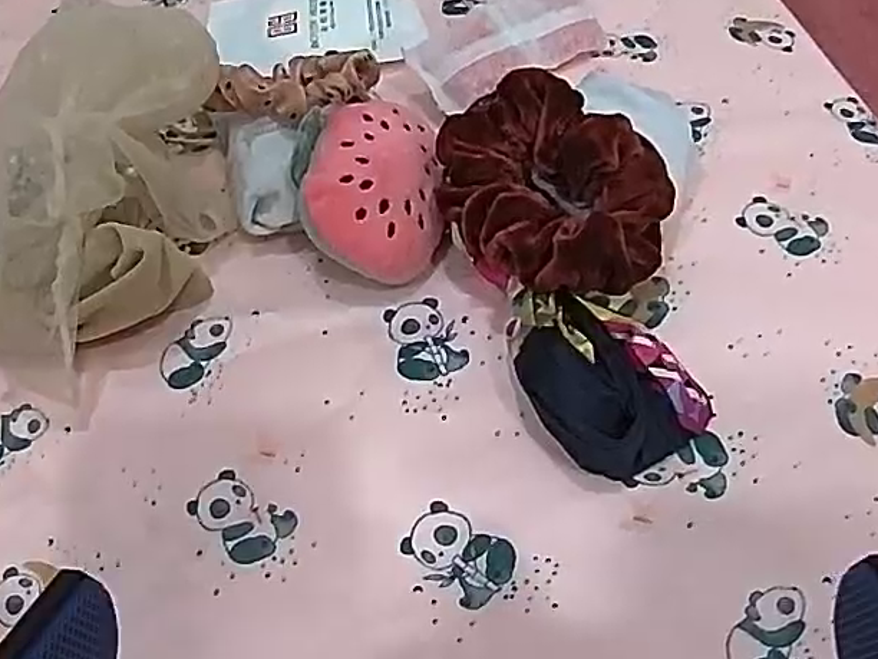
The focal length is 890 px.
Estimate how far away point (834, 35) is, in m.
0.607
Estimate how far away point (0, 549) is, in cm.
26.6
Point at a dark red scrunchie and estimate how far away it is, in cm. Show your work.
Location: (557, 197)
Edges: (444, 125), (660, 259)
Apparent size = √((660 - 444)² + (259 - 125)²) = 254 px
Physical size ≈ 8.8 cm
Depth = focal length × physical size / apparent size = 890 × 8.8 / 254 = 30.8 cm
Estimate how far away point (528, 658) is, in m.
0.236
